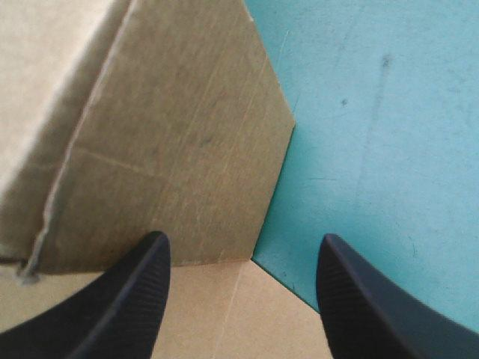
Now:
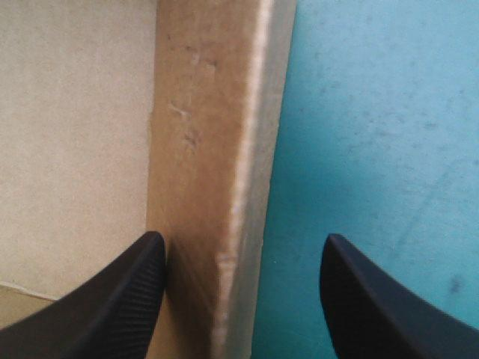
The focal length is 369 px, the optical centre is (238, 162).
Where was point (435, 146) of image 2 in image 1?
out of view
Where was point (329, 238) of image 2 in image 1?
on the gripper
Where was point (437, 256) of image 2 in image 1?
[371, 44]
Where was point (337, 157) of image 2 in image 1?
out of view
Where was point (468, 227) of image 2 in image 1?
[390, 21]
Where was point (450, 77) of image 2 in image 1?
out of view
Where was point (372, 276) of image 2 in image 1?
on the gripper
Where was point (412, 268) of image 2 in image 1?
[354, 54]
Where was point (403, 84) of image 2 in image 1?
out of view
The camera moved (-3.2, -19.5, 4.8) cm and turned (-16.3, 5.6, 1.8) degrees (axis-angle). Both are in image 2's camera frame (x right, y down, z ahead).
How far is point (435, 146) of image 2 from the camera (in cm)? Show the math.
In image 1: out of view, so can't triangulate
Depth by eye ≈ 17.2 cm
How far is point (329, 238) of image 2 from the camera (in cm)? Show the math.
In image 1: it moves with the camera, so can't triangulate
Depth by eye ≈ 11.4 cm
